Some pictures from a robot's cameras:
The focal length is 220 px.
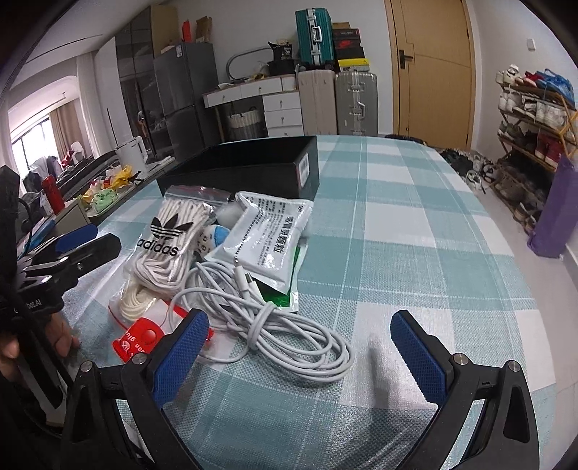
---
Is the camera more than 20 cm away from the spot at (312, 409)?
no
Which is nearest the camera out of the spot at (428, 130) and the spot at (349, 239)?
the spot at (349, 239)
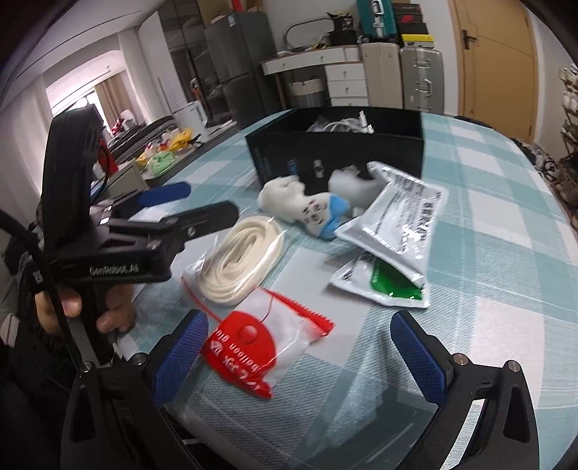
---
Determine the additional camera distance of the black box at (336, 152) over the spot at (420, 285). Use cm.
5 cm
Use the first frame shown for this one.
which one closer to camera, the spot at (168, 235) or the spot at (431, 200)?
the spot at (168, 235)
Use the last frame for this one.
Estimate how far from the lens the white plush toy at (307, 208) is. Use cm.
18 cm
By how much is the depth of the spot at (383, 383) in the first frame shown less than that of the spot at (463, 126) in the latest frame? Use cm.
24 cm
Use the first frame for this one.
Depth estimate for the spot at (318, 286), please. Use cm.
17 cm
